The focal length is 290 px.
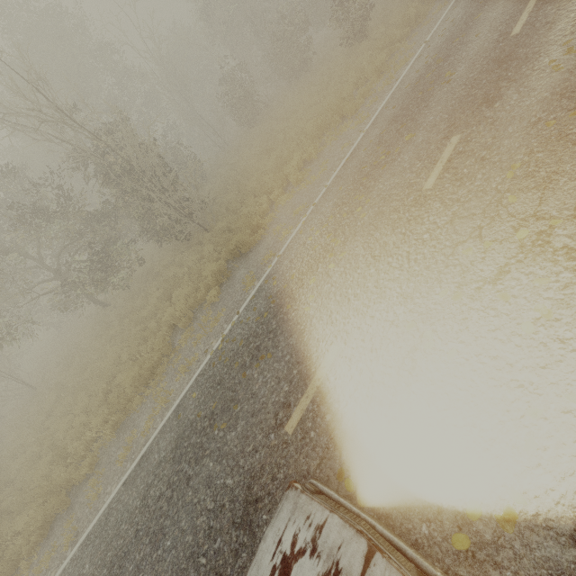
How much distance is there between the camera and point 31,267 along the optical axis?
1605 cm

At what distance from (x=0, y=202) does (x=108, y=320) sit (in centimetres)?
917

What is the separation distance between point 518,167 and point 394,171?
2563mm

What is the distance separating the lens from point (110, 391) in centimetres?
1030

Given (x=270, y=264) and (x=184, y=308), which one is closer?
(x=270, y=264)

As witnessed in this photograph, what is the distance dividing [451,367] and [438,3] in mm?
17276

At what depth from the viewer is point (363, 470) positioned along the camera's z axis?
3.34m

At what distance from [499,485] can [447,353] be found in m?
1.35

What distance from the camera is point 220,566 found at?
3732mm

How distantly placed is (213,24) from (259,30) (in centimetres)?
402

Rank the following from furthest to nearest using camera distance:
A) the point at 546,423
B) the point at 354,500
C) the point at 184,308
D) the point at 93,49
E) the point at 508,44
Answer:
the point at 93,49, the point at 184,308, the point at 508,44, the point at 354,500, the point at 546,423

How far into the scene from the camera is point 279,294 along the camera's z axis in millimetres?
6738

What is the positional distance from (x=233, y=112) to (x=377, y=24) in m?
12.4

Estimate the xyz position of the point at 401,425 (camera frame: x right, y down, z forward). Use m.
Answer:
(1.33, 1.60, 3.36)

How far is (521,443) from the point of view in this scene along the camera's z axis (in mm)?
2660

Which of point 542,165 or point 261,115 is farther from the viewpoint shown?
point 261,115

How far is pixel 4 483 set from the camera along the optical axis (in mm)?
11367

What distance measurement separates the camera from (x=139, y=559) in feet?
15.4

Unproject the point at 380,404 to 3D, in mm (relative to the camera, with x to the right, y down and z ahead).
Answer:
(1172, 1480, 3658)

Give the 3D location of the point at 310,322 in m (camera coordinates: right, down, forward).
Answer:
(0.41, 0.65, 5.41)

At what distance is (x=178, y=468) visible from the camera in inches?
213

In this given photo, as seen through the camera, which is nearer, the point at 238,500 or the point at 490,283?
the point at 490,283

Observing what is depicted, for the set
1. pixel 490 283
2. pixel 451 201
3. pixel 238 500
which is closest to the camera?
pixel 490 283
